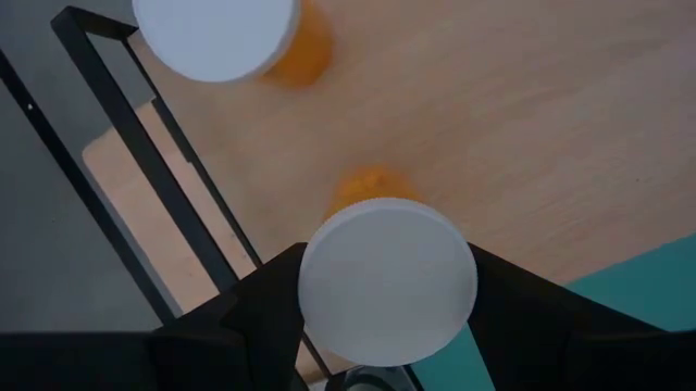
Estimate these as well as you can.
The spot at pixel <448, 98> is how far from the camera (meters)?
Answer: I'd say 0.147 meters.
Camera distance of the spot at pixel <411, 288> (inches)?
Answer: Roughly 3.4 inches.
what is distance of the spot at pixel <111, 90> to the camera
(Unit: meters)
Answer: Maybe 0.135 meters.
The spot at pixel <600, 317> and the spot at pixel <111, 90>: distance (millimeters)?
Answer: Estimated: 168 millimeters.
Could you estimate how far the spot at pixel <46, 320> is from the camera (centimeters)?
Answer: Estimated at 158.5 centimeters.
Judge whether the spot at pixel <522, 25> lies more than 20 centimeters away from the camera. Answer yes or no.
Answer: no
